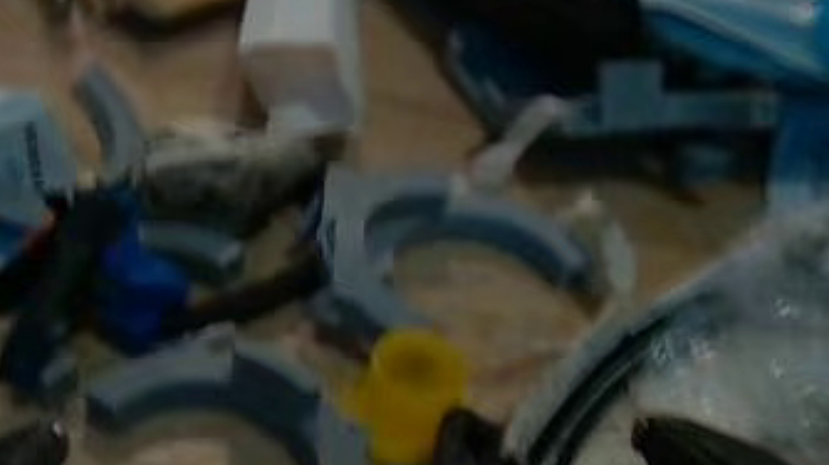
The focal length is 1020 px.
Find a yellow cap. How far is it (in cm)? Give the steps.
Location: (404, 389)
Endpoints: (363, 366), (439, 422)
Size in pixels = sqrt((439 - 363)**2 + (422 - 366)**2) = 94 px
Physical size ~ 2.0 cm
Depth = focal length * physical size / size in pixels = 1020 * 2.0 / 94 = 21.7 cm
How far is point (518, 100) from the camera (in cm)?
31.9
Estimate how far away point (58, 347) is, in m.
0.22
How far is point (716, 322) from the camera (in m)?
0.23
